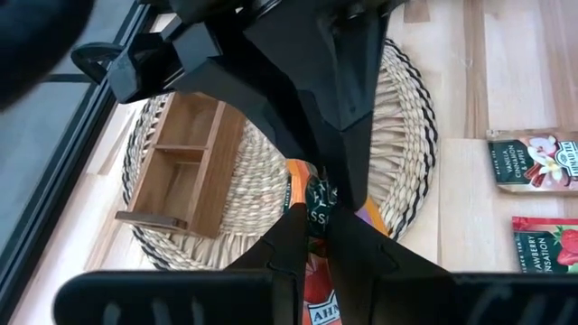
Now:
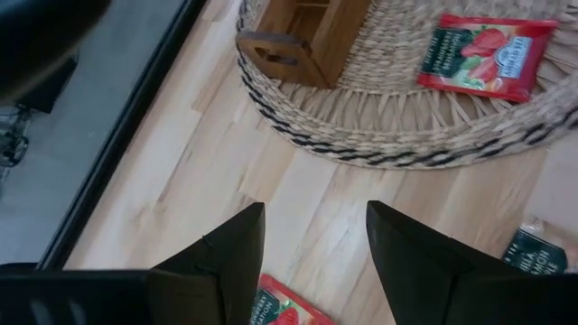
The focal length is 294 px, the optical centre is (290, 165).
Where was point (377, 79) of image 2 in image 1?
[252, 223]
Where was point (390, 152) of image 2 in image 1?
hidden
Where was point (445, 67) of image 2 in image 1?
hidden
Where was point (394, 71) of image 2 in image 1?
[264, 214]
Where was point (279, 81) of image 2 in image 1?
[169, 233]
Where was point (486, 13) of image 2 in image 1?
hidden
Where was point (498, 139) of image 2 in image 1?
hidden
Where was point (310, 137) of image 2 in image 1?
hidden
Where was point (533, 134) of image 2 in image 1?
hidden
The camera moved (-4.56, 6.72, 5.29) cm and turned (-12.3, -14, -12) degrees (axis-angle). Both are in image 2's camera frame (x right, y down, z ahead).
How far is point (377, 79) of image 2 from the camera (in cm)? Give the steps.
In image 1: (252, 223)
Lens distortion: small
With the camera's turn undone = (252, 223) rotated by (12.3, 14, 12) degrees = (320, 158)
Disparity in y = 158 - 79 = 79 px
Pixels from centre = 158 - 165 = -7 px
Depth = (focal length · move down - pixels from centre · move ahead) / disparity = (294 · 6.72 - (-7) · 5.29) / 79 = (1975.68 - (-37.03)) / 79 = 2012.71 / 79 = 25.5 cm
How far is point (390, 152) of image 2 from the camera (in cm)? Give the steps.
In image 1: hidden, so can't triangulate
Depth ≈ 23.4 cm
